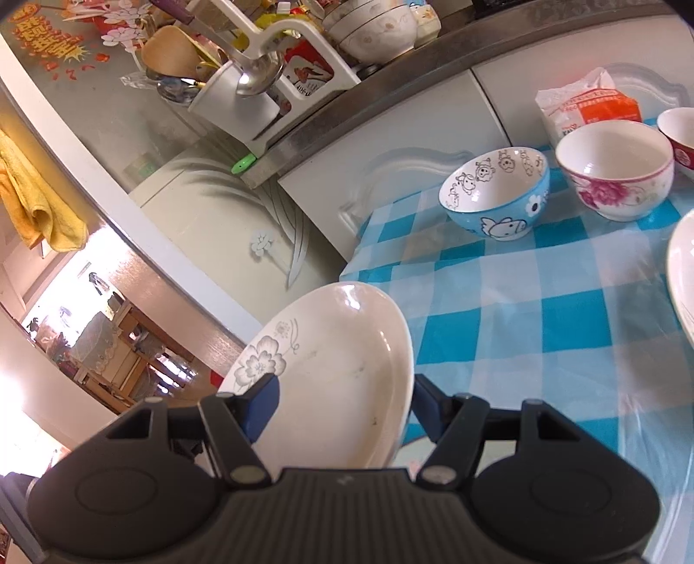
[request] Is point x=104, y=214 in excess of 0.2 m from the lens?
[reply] Yes.
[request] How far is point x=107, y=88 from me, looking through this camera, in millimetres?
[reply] 391 mm.
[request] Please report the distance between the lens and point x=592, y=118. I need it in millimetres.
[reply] 241 mm.
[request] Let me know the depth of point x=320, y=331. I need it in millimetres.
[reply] 195 mm.
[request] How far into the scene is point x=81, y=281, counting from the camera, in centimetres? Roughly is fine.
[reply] 338 cm.
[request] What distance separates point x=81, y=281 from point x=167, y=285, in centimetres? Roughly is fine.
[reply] 445 cm.
